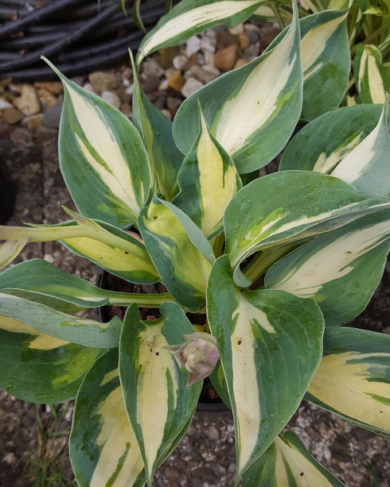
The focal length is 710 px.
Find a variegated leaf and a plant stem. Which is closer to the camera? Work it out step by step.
Variegated leaf: at (263, 356), depth ≈ 42.0 cm
Plant stem: at (137, 299), depth ≈ 51.3 cm
Comparison: 42.0 < 51.3
Closer to the camera: variegated leaf
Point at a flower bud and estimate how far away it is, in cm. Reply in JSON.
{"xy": [196, 355], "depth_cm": 34.9}
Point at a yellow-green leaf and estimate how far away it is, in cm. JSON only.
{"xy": [156, 381], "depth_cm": 44.6}
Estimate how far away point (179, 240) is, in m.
0.471
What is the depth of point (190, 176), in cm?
48.1
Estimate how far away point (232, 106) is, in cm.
50.6
